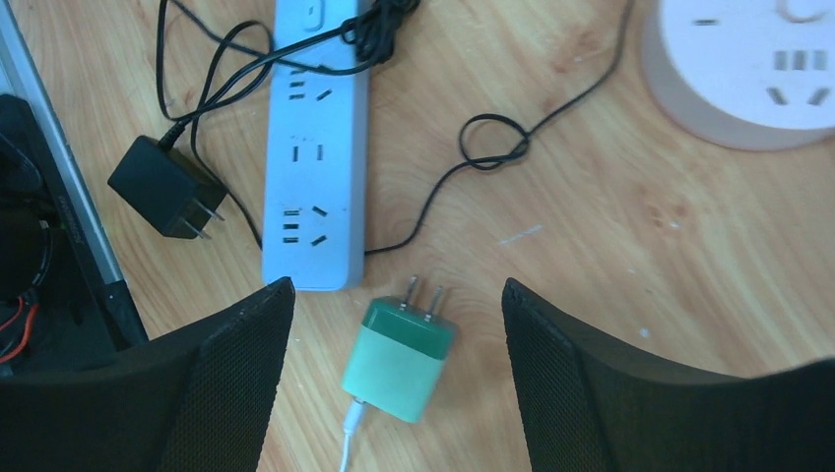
Q1. A guess about which side of the black plug the white power strip is on turned out incorrect. Which side was guessed, left or right?
A1. left

Q2. If the white power strip should be pushed away from the black plug, do the fingers go on its right or left side in the camera image?
A2. left

